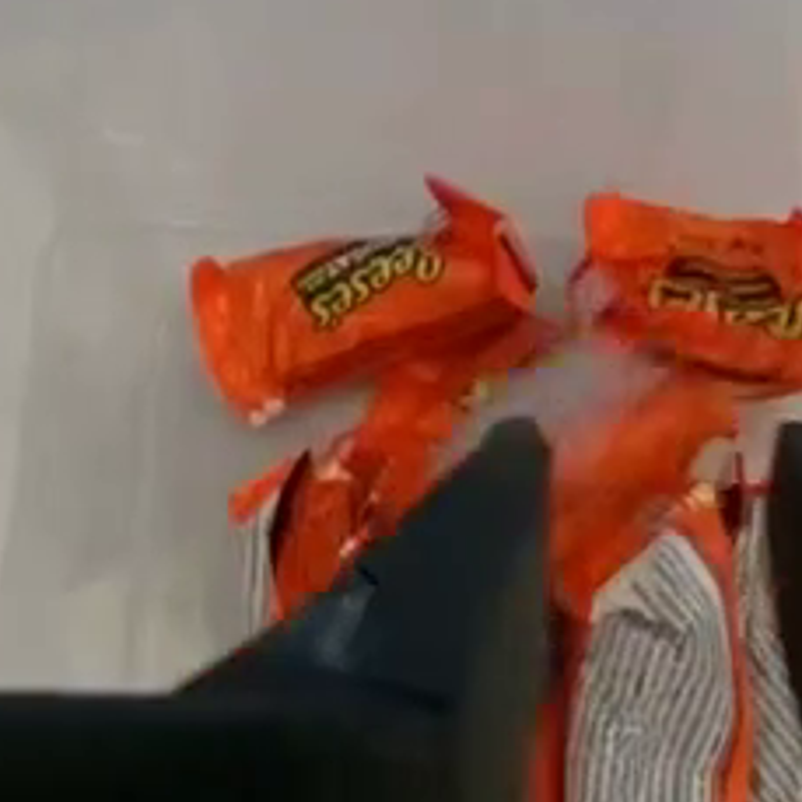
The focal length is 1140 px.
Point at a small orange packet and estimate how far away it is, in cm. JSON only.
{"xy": [334, 306], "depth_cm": 23.3}
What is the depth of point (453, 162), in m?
0.271
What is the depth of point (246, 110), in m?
0.265
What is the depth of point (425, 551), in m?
0.077
